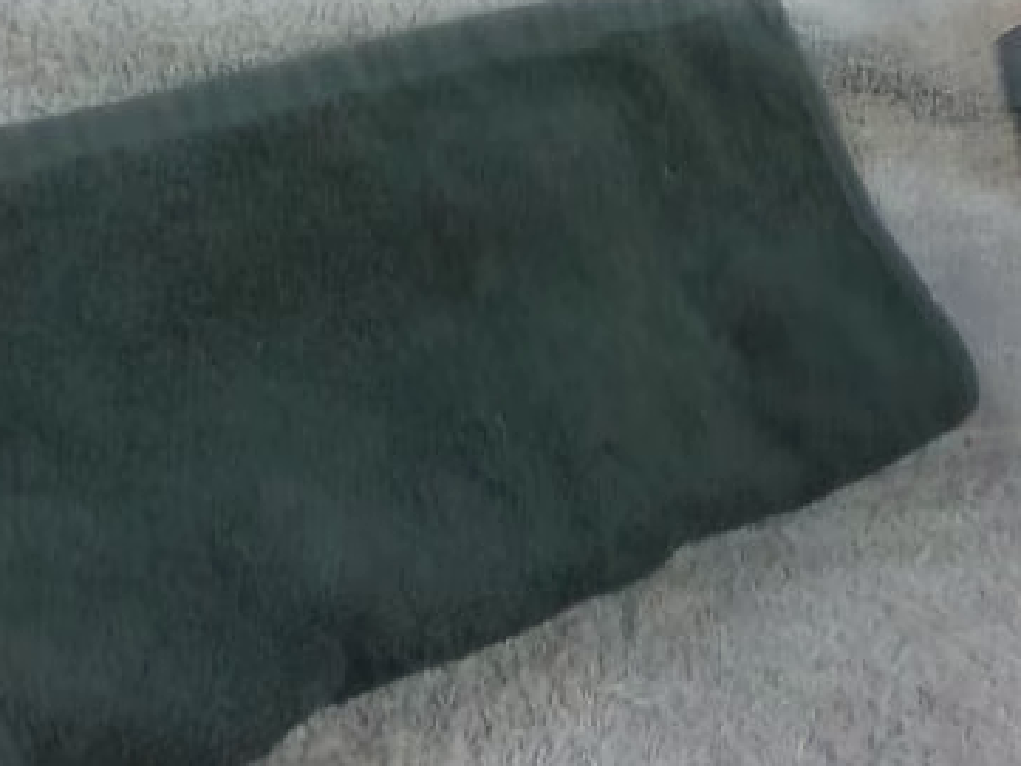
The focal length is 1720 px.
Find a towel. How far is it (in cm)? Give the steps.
Pixel: (332, 349)
Opposite edges: (240, 71), (503, 637)
Size in pixels = √((503 − 240)² + (637 − 71)²) = 624 px
Physical size ≈ 14.6 cm
Depth = focal length × physical size ÷ size in pixels = 1720 × 14.6 ÷ 624 = 40.2 cm
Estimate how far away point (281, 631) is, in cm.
36.3
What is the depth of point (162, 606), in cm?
35.1
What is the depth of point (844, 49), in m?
0.536
